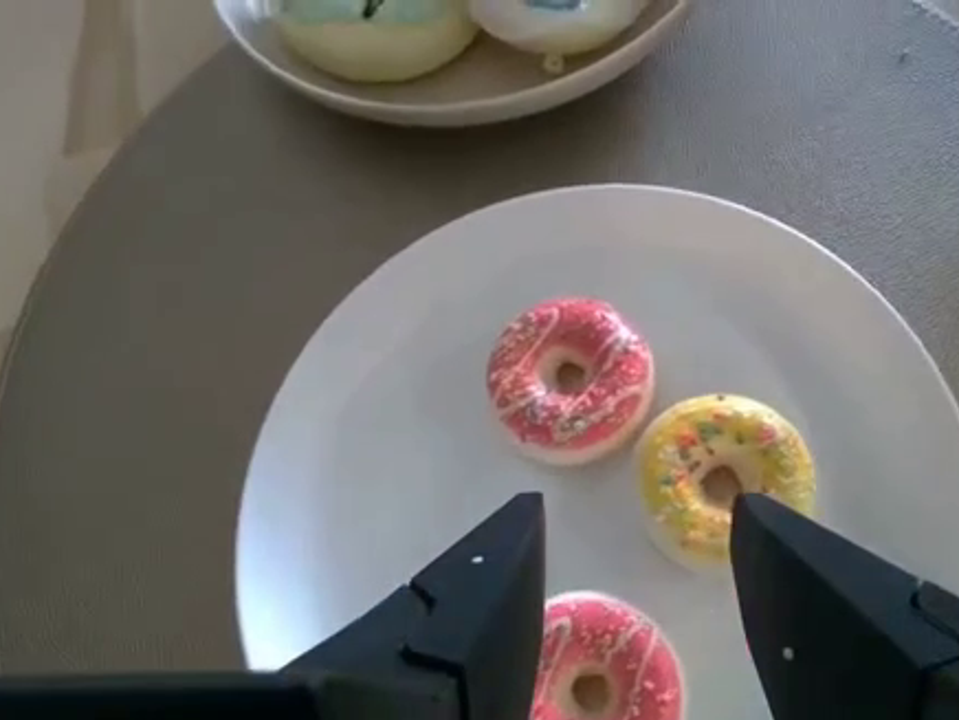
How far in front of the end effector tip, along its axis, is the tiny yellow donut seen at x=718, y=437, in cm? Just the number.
7.5

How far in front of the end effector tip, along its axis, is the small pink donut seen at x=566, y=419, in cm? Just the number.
8.6

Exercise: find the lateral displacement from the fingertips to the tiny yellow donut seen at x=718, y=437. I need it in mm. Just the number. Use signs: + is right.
25

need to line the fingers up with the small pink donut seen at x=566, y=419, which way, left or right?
left

